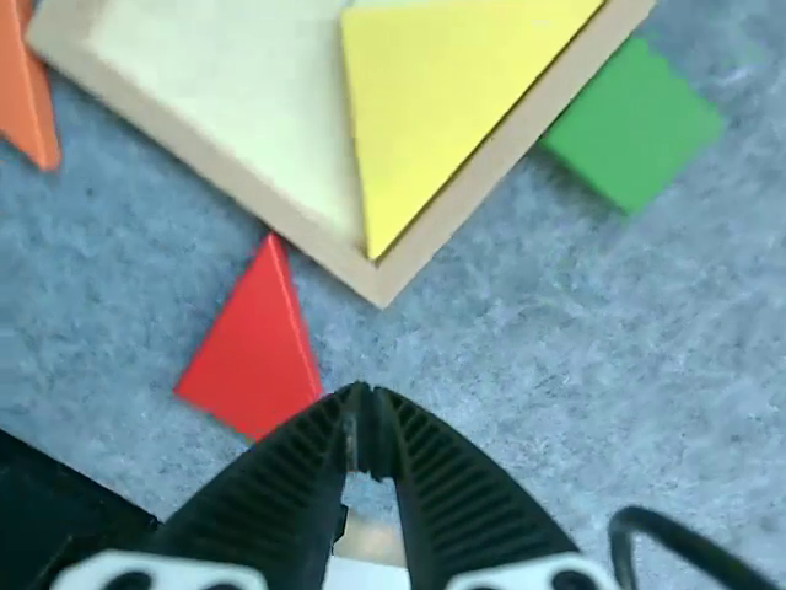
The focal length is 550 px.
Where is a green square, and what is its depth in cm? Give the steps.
Pixel: (636, 122)
Edge pixels: (586, 85), (676, 174)
Size in pixels = √((676 − 586)² + (174 − 85)²) = 127 px
Actual size ≈ 3.5 cm
Distance from the camera = focal length × actual size ÷ size in pixels = 550 × 3.5 ÷ 127 = 15.2 cm
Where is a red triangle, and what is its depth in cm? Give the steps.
Pixel: (252, 375)
Edge pixels: (221, 312), (317, 369)
Size in pixels = √((317 − 221)² + (369 − 312)²) = 112 px
Actual size ≈ 3.5 cm
Distance from the camera = focal length × actual size ÷ size in pixels = 550 × 3.5 ÷ 112 = 17.2 cm
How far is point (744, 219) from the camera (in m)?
0.164
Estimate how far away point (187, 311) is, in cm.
18.2
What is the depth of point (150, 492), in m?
0.205
